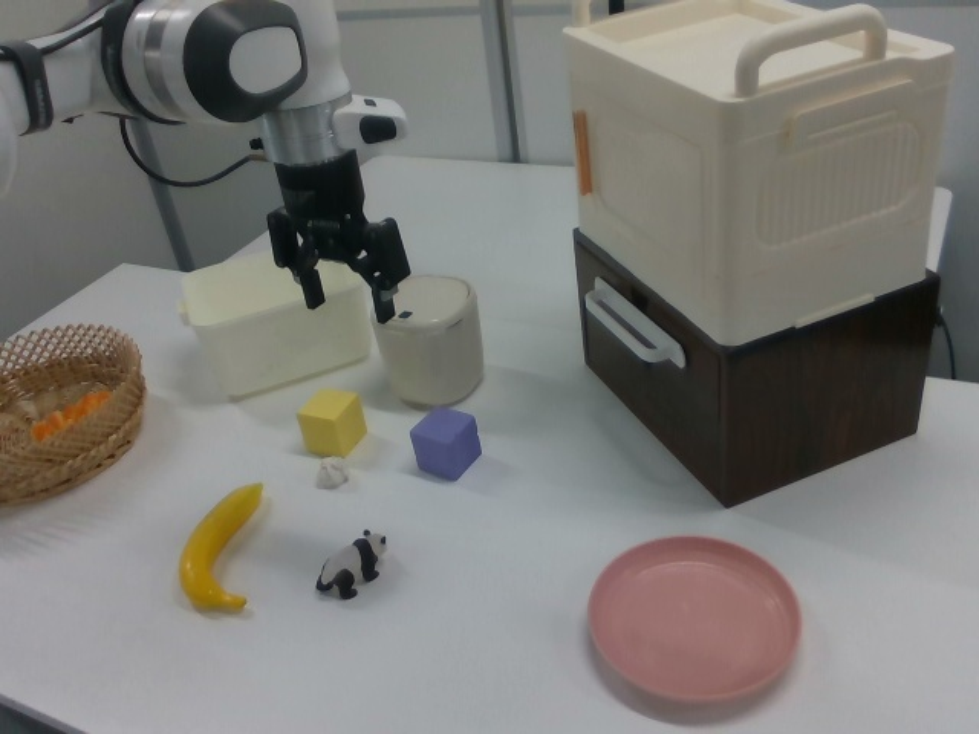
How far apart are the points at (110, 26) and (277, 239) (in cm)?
25.1
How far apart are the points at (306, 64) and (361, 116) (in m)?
0.07
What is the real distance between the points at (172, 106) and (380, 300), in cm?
25.9
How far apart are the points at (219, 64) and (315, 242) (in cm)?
22.5
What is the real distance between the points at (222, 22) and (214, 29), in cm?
0.9
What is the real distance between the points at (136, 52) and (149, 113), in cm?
5.6
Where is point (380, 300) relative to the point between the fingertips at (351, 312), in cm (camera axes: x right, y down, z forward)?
3.4, -0.9, -4.4
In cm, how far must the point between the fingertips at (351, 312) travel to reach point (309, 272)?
5.8
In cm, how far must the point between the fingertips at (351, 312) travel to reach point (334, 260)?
6.4
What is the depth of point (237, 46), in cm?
69.1
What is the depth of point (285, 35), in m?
0.72
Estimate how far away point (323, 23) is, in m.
0.77
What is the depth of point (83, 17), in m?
0.75
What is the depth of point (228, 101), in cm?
70.4
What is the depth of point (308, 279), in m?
0.93
